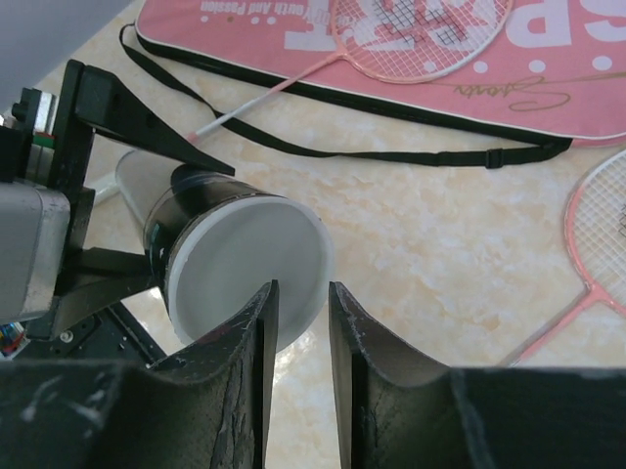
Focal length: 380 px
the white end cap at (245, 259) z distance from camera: 15 centimeters
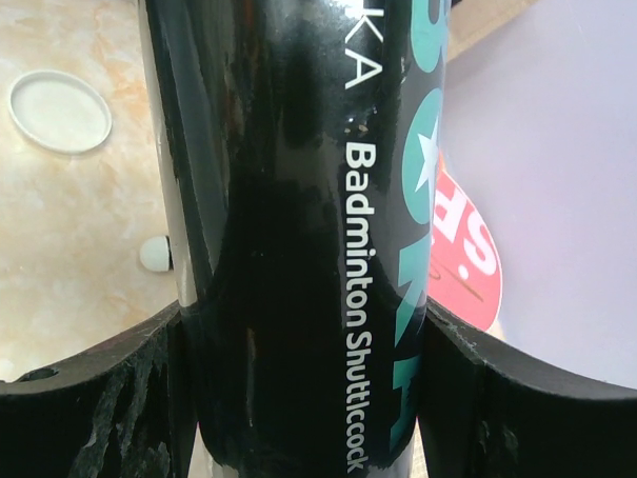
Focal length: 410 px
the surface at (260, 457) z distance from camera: 10 centimeters
